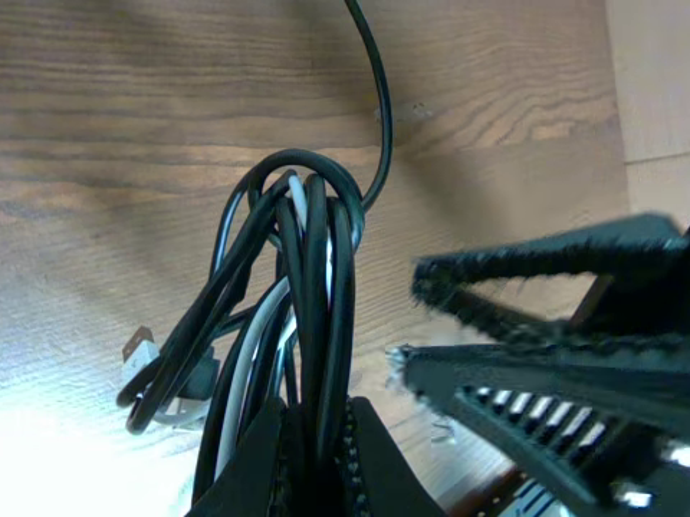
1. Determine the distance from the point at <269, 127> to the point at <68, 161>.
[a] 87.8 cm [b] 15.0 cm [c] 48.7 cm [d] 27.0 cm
[b]
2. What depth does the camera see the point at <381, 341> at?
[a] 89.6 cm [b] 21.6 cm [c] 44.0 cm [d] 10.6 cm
[c]
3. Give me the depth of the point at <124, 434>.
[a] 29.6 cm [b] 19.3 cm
[a]
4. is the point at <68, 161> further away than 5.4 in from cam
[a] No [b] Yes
[b]
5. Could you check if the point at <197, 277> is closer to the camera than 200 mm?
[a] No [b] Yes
[a]
